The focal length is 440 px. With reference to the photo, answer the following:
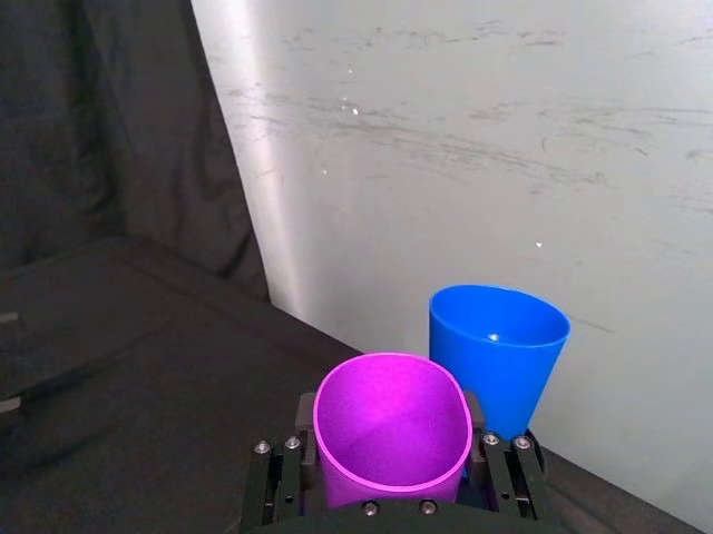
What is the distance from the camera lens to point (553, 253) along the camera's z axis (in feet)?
1.835

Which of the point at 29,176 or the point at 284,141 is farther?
the point at 284,141

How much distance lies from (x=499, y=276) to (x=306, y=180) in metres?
0.416

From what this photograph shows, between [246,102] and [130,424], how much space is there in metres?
0.686

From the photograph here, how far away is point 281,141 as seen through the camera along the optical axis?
862mm

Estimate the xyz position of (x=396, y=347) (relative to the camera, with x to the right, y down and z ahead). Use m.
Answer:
(0.080, 0.159, 0.870)

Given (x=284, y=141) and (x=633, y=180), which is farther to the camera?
(x=284, y=141)

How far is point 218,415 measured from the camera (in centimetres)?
39.2

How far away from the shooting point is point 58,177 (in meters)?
0.687

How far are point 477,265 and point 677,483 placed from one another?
1.251 ft

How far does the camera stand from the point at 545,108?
498mm

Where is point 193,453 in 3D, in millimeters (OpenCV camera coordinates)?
(-133, 152, 357)

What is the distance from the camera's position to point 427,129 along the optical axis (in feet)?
2.027

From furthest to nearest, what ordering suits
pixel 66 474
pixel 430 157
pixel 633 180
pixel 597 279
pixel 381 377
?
pixel 430 157 > pixel 597 279 > pixel 633 180 > pixel 66 474 > pixel 381 377

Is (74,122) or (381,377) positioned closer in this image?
(381,377)

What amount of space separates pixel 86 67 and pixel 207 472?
647mm

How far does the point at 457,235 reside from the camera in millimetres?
654

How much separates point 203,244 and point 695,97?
76.3 cm

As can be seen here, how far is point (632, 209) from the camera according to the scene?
476mm

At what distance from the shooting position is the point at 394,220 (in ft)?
2.396

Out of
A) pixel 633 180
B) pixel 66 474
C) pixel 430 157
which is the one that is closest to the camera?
pixel 66 474

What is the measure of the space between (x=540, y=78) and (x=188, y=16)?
1.824 feet

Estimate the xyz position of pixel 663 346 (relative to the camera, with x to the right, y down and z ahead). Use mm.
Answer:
(361, 93, 510)
